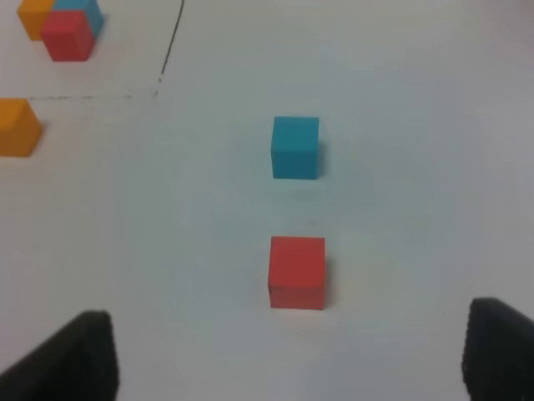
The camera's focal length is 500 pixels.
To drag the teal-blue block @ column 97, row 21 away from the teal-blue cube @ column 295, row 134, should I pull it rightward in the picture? No.
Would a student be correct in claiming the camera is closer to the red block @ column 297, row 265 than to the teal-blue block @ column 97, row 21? Yes.
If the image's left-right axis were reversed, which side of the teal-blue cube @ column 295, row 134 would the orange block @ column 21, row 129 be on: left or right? Right.
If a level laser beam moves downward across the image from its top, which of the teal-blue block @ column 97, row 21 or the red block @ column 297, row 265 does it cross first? The teal-blue block.
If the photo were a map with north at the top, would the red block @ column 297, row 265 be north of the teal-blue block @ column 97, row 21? No.
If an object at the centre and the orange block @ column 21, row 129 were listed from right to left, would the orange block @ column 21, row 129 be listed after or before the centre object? After.
